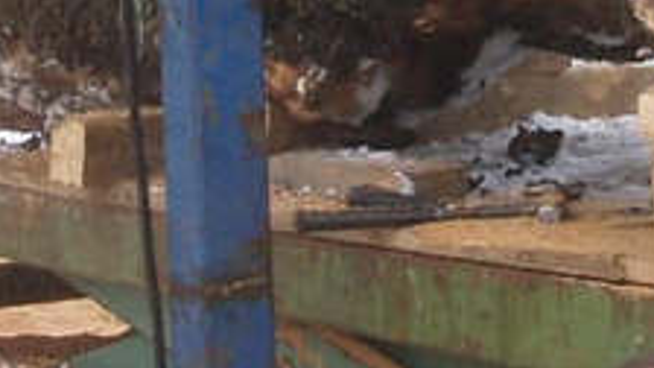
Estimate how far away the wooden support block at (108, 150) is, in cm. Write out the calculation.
Edge pixels: (47, 148), (163, 148)
Actual size ≈ 26.0 cm
Size in pixels = 163 - 47 = 116 px
Focal length ≈ 2420 px
Depth = focal length × actual size / size in pixels = 2420 × 26.0 / 116 = 542.4 cm
